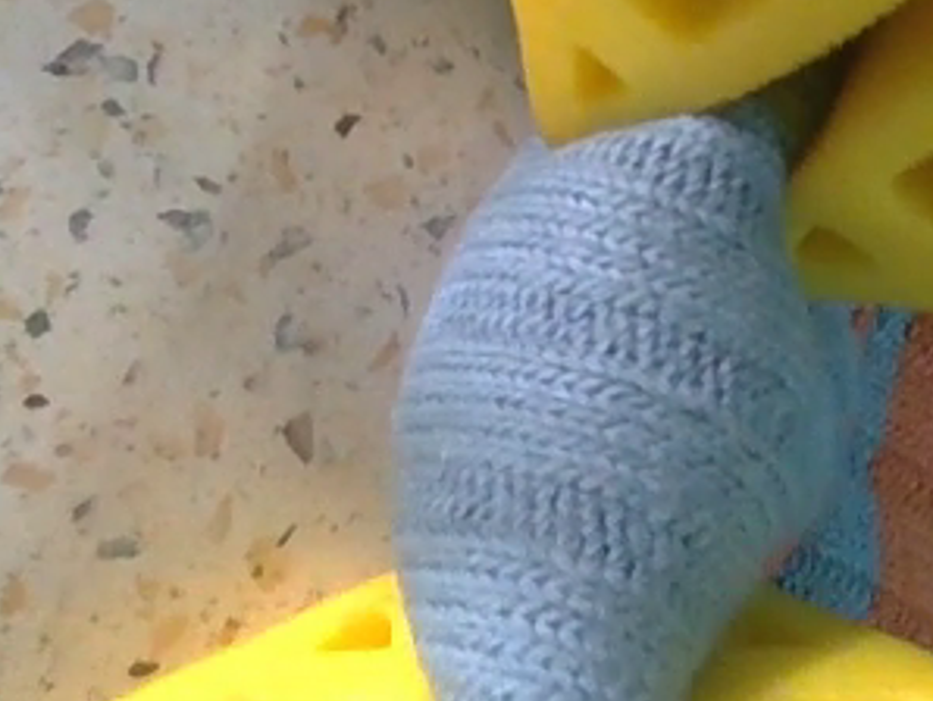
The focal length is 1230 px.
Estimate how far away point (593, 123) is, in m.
0.084
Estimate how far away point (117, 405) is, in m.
0.091
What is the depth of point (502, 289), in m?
0.077
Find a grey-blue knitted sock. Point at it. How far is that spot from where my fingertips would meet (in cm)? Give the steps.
Where the fingertips would meet: at (564, 636), depth ~ 9.3 cm
Grey-blue knitted sock: at (627, 389), depth ~ 7.1 cm
Ahead = object depth - fingertip depth = 7.1 - 9.3 = -2.2 cm
Right of the fingertips ~ 0.3 cm
Down from the fingertips ~ -2.3 cm
Straight-line distance = sqrt(ahead**2 + right**2 + down**2) = sqrt((-2.2)**2 + 0.3**2 + (-2.3)**2) = 3.2 cm
